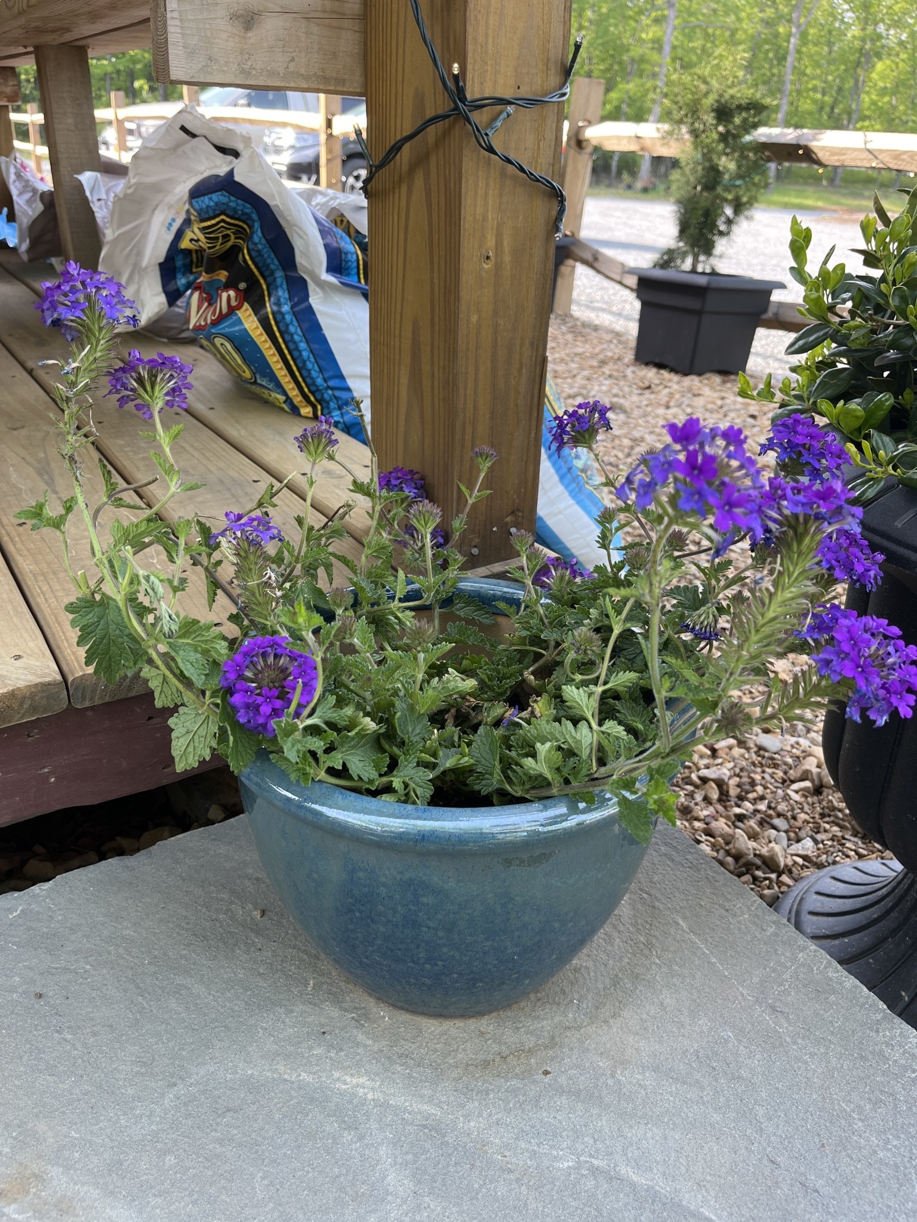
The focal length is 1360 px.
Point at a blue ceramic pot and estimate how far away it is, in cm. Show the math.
Pixel: (442, 883)
Opposite edges: (262, 858), (614, 909)
Span in the image = √((614 - 262)² + (909 - 858)²) = 356 px
Actual span ≈ 24.3 cm
Distance from the camera = focal length × actual span / span in the image = 1360 × 24.3 / 356 = 92.8 cm
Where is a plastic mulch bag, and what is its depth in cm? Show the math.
Pixel: (282, 291)
Opposite edges: (131, 166), (600, 555)
Span in the image = √((600 - 131)² + (555 - 166)²) = 609 px
Actual span ≈ 71.8 cm
Distance from the camera = focal length × actual span / span in the image = 1360 × 71.8 / 609 = 160.3 cm
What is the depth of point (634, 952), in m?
1.101
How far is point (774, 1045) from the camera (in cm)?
102.5
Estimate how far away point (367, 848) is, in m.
0.907
